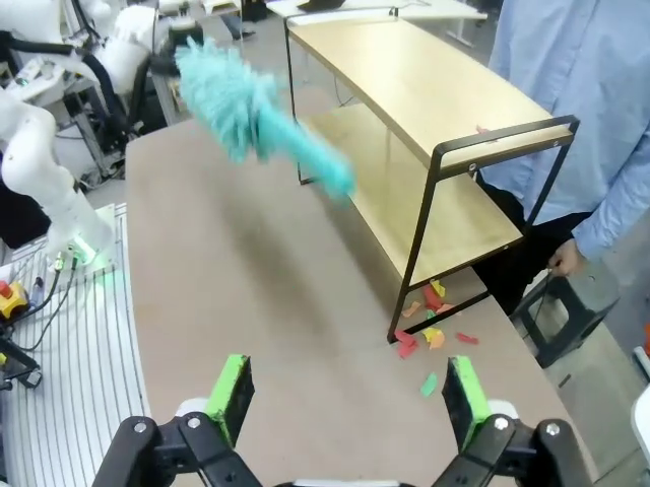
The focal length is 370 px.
Q: In this picture, how far from the camera is the spot at pixel (247, 226) (cm)? Tell me briefly.
A: It's about 71.2 centimetres away.
Q: The spot at pixel (138, 291): how much farther than the spot at pixel (621, 105) (cm)? Tell me briefly.
A: 19.9 centimetres more distance.
Q: Work out how far the spot at pixel (143, 269) is from the camera's viewpoint. Answer in cm. Tell me briefly.
A: Looks like 65.7 centimetres.
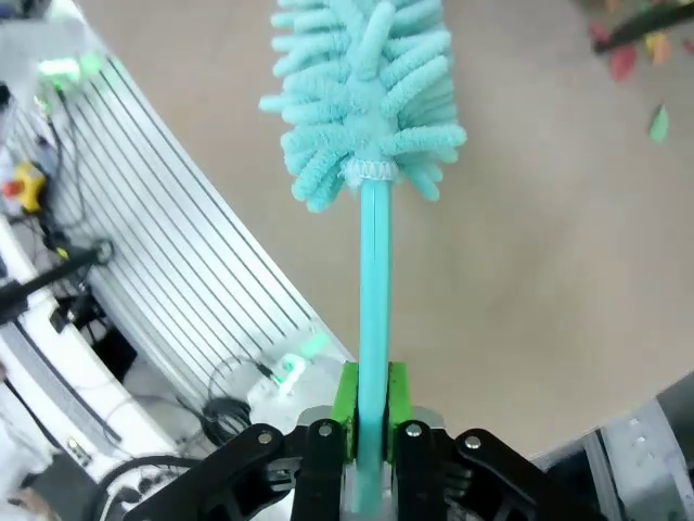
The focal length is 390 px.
Q: In this picture, how far from the camera is the spot at pixel (360, 426) (cm)? Tell me briefly.
A: It's about 11.8 centimetres away.
Q: The spot at pixel (471, 275): how much farther than the spot at pixel (284, 474) (cm)? Tell me briefly.
A: 27.8 centimetres more distance.
Q: Work out how far the spot at pixel (124, 105) is from the camera's viewpoint. Answer in cm. Tell me briefly.
A: Looks like 54.3 centimetres.
